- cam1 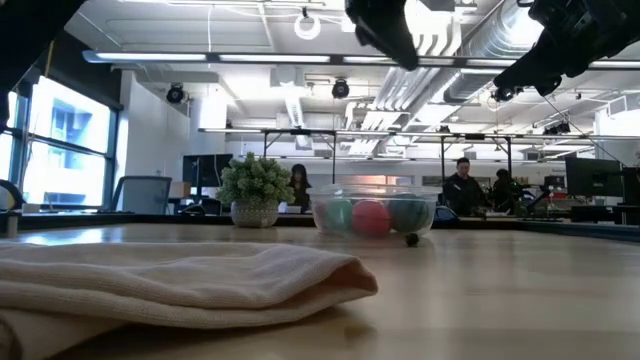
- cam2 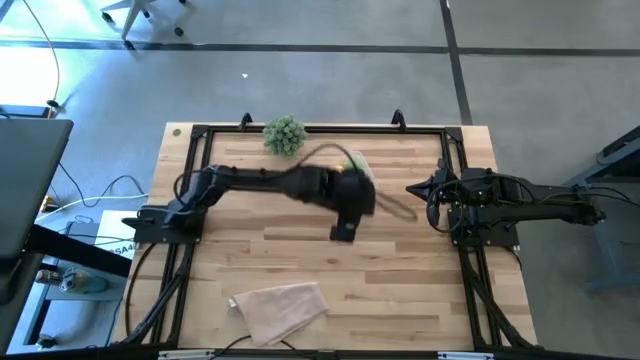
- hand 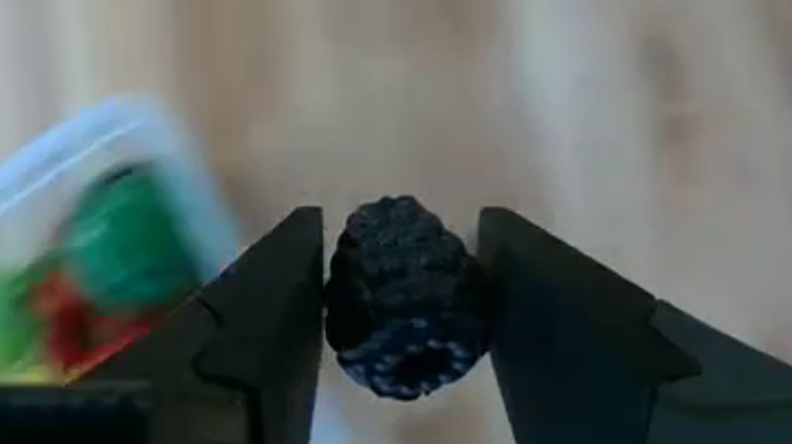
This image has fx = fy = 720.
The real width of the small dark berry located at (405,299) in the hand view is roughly 1.0 inches.
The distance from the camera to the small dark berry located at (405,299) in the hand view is 3.7 inches.
